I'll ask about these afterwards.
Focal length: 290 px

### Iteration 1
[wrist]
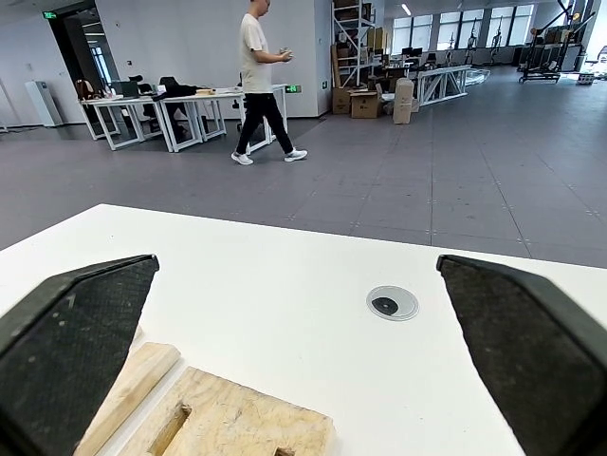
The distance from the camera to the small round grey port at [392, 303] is 33.9 centimetres.
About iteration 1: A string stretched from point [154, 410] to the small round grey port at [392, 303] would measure 25.9 centimetres.

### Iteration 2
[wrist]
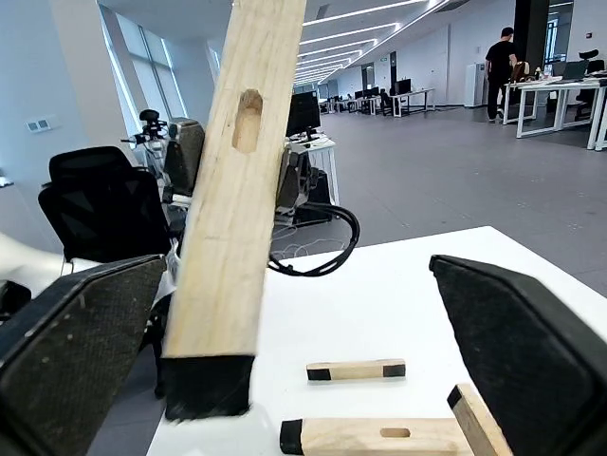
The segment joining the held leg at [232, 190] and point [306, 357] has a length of 39.0 centimetres.
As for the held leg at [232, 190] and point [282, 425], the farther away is point [282, 425].
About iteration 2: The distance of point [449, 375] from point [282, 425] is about 23.0 centimetres.
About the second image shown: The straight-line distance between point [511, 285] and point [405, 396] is 37.4 centimetres.

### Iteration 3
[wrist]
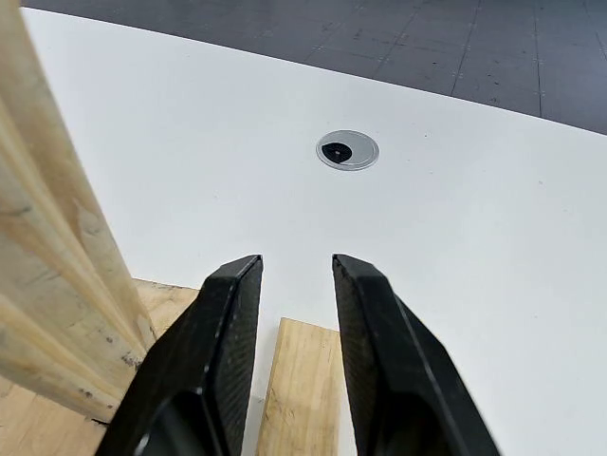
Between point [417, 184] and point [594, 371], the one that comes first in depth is point [594, 371].
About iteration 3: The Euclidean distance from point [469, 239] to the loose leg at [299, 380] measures 16.8 centimetres.
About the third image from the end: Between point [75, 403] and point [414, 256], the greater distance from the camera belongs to point [414, 256].
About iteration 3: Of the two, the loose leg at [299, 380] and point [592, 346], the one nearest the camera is the loose leg at [299, 380].
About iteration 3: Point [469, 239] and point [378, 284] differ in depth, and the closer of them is point [378, 284].
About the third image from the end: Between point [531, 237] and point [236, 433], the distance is 197.8 centimetres.
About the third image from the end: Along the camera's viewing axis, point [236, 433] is 21.5 centimetres out.
